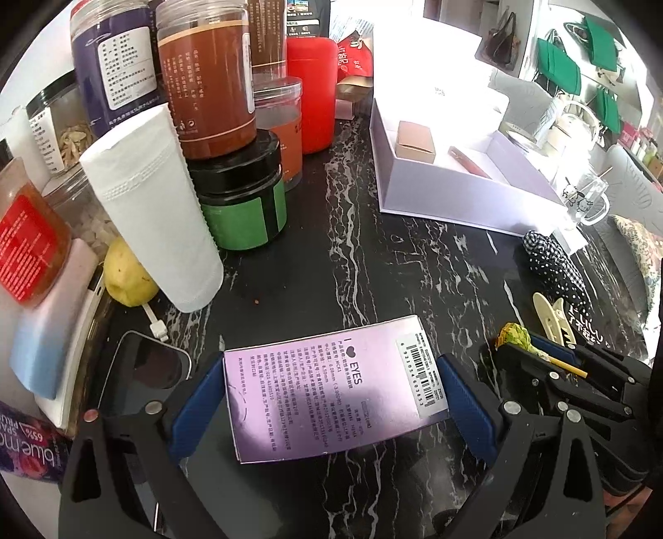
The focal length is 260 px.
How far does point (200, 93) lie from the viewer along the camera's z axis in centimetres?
10.2

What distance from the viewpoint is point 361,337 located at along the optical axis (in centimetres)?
10.5

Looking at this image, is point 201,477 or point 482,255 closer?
point 201,477

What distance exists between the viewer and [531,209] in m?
0.196

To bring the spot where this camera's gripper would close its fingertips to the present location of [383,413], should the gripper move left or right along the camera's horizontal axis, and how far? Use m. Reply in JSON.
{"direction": "right", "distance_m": 0.021}

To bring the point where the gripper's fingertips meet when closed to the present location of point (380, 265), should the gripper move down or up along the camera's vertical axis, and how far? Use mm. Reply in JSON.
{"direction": "up", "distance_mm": 47}

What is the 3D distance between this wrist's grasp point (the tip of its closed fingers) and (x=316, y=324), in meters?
0.035

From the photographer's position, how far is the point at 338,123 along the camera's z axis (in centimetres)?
36.5

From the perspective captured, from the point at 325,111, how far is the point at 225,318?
0.829 feet

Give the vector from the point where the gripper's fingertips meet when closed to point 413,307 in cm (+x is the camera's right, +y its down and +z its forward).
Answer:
(5.9, -1.6, 4.3)

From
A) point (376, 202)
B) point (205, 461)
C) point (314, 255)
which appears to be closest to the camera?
point (205, 461)

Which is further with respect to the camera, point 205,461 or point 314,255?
point 314,255

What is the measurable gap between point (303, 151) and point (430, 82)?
0.879 feet

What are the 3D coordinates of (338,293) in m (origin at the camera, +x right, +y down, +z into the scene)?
(0.006, 0.009, 0.178)

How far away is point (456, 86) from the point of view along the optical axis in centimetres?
30.5

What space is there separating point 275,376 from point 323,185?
20.9cm

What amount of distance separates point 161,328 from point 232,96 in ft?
0.519

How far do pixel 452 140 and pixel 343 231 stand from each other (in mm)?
303

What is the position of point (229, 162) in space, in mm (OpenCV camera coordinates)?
(-63, -74, 138)

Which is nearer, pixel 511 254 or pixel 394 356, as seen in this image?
pixel 394 356

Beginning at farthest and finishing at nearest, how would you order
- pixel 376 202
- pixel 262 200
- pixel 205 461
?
pixel 376 202, pixel 262 200, pixel 205 461

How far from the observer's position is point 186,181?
11.8 cm

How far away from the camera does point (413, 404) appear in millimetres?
91

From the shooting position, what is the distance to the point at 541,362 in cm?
10.8

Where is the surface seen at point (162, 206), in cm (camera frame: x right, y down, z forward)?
(-8.2, -3.7, 10.2)

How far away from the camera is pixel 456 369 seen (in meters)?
0.091
